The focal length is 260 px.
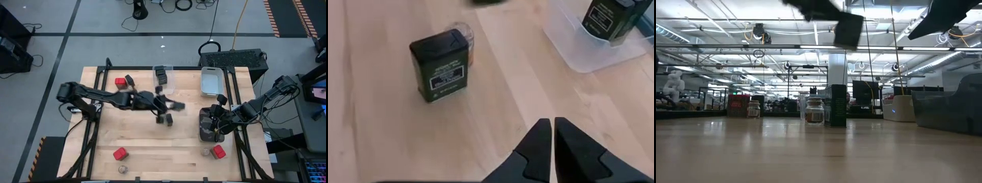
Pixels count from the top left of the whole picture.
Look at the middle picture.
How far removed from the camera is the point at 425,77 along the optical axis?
0.968 feet

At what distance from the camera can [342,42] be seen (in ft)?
1.242

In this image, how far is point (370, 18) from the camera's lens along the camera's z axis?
40.9 centimetres

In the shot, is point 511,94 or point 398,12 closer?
point 511,94

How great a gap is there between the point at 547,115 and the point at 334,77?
10.77 inches

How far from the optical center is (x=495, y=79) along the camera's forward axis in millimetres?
367

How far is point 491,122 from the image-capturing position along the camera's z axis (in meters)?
0.329

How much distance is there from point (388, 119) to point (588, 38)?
0.268 metres

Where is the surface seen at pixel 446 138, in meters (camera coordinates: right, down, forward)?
(-0.051, 0.054, 0.313)

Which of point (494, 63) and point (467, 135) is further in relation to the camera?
point (494, 63)

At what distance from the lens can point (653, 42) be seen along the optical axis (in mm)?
399

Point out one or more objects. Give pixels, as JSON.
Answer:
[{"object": "small jar", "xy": [467, 34]}]

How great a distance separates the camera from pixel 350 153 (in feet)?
0.969

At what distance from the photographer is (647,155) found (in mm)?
320

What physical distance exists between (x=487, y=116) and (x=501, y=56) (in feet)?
0.345

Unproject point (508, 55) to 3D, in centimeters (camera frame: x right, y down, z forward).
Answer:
(2.9, -5.6, 39.6)

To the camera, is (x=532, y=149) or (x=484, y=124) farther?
(x=484, y=124)

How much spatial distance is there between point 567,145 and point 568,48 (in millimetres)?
326
